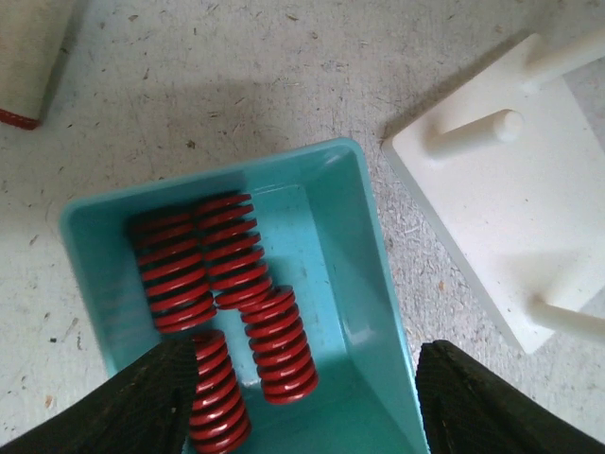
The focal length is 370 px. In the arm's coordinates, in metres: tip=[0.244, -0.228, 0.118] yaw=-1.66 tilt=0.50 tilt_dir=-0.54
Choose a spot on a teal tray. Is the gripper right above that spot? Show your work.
Teal tray: at (369, 274)
Spot straight below the gripper: (272, 303)
Gap right in the picture ≈ 0.038 m
Gap up in the picture ≈ 0.015 m
Picture right, in the arm's axes = (cos(yaw), sin(yaw)) = (cos(-1.66), sin(-1.66)) = (-0.089, -0.996)
Picture up, in the arm's axes = (-sin(yaw), cos(yaw)) = (0.996, -0.089)
Move = gap right · picture right + gap up · picture up = 0.038 · (-0.089, -0.996) + 0.015 · (0.996, -0.089) = (0.012, -0.039) m
New position = tip + move = (0.244, -0.228) + (0.012, -0.039) = (0.256, -0.267) m
Length of the move = √(0.012² + (-0.039)²) = 0.041 m
Lined up (within 0.02 m)? 0.041 ≥ 0.02, so no
